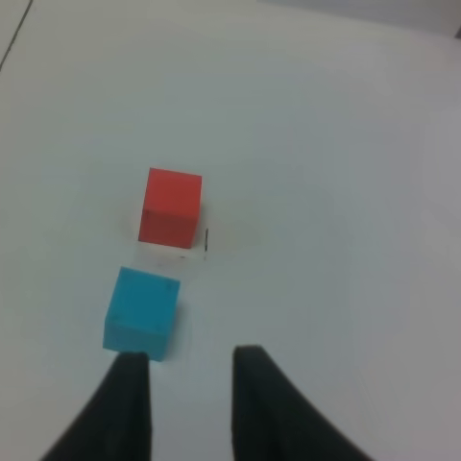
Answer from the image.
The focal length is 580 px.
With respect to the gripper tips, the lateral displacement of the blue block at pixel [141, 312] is 0.011 m to the left.
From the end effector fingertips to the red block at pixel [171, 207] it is 0.289 m.
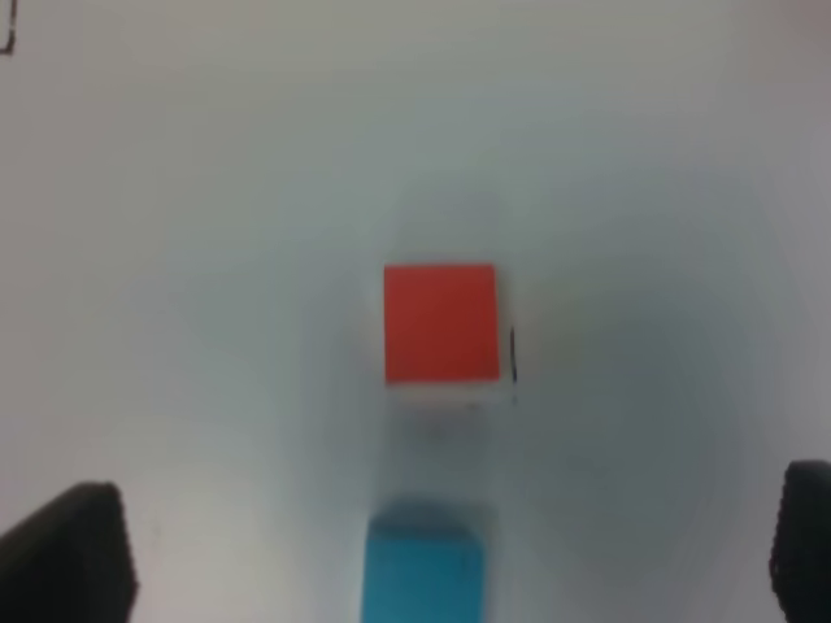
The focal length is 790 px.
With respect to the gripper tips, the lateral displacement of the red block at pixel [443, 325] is 0.011 m to the right.
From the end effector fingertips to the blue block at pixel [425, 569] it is 0.152 m.
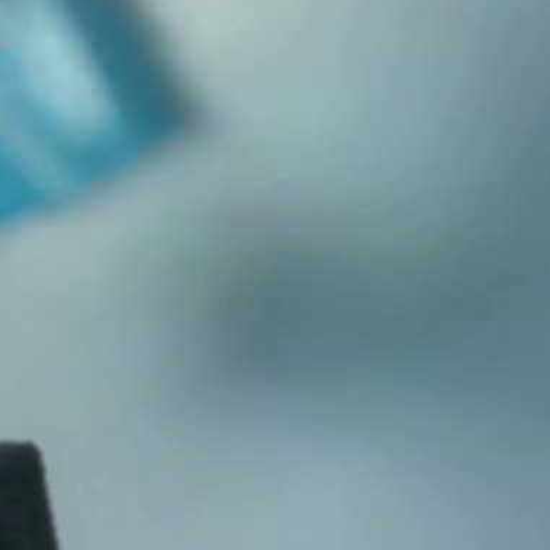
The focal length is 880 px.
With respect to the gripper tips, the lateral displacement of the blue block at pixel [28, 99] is 0.069 m to the left.
